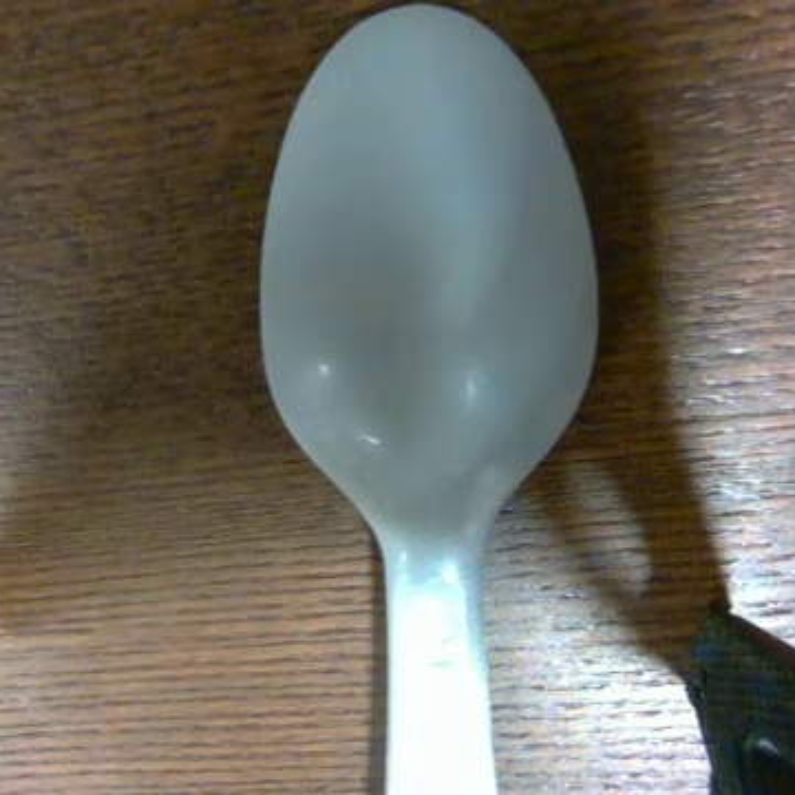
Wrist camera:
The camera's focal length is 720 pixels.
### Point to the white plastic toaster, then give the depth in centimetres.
No white plastic toaster in view, so I can't say.

